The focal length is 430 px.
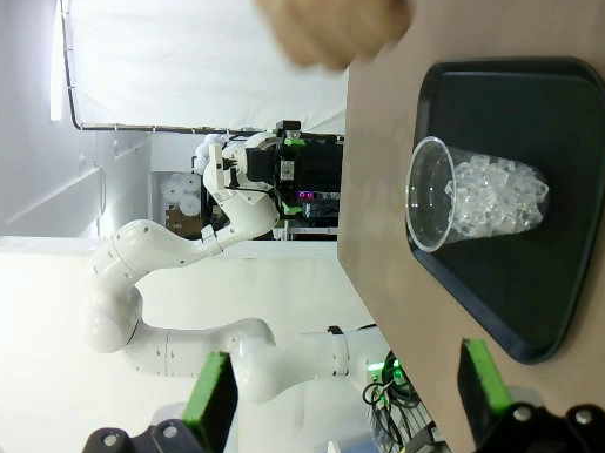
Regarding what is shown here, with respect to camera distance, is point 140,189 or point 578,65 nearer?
point 578,65

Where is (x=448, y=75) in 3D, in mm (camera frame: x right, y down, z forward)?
(182, -189, 484)

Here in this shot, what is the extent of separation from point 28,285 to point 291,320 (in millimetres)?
1307

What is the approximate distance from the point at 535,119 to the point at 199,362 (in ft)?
2.493

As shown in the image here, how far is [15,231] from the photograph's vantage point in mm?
2457

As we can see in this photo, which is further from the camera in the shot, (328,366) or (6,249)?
(6,249)

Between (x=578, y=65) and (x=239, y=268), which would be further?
(x=239, y=268)

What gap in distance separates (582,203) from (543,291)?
0.290 ft

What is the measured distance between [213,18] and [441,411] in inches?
88.26

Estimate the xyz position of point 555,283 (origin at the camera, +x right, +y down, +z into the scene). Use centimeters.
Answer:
(21.3, 4.8, 31.0)

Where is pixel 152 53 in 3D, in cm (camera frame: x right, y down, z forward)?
(-85.1, -97.3, 213.8)

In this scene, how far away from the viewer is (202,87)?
2.216 metres

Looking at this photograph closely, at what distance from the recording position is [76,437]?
1.961 meters

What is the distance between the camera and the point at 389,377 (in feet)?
2.790

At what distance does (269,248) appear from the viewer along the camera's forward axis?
1.980 meters

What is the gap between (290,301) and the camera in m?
1.919

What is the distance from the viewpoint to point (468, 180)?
0.303 m

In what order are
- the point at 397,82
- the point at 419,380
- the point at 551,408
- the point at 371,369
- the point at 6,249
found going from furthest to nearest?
the point at 6,249, the point at 371,369, the point at 397,82, the point at 419,380, the point at 551,408

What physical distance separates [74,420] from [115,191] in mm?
2973

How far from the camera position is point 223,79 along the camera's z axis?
7.259ft

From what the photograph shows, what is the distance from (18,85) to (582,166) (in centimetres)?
314.2

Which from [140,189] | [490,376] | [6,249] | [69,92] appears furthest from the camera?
[140,189]

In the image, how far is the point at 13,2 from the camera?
207.0 centimetres
